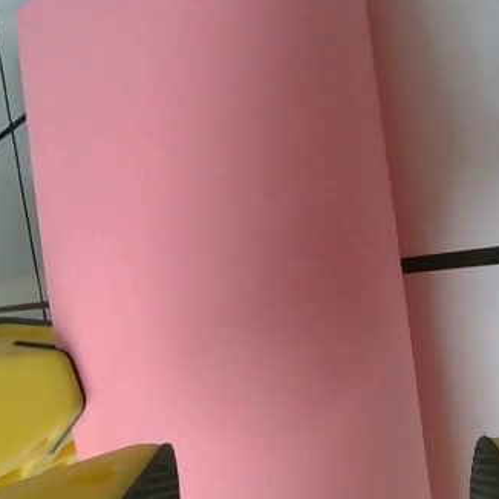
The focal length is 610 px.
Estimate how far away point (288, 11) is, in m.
0.123
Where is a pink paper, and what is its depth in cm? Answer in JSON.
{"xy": [222, 260], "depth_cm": 12.3}
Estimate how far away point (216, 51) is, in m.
0.121
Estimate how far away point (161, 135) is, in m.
0.125
